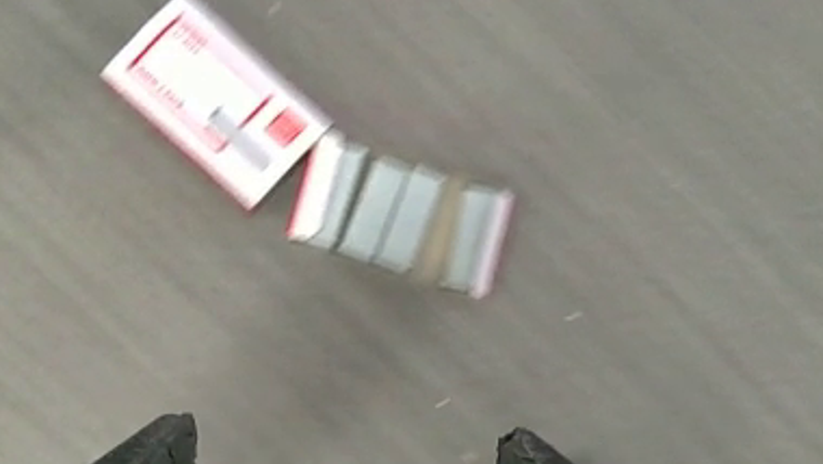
Input: How far do the fingertips need to slide left or right to match up with the red-and-white box seen at (189,74) in m? Format: JSON Positive means right.
Output: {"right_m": -0.055}
Input: With 0.1 metres more along my pointing direction, would I still be short of the red-and-white box seen at (189,74)? Format: JSON
Output: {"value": true}
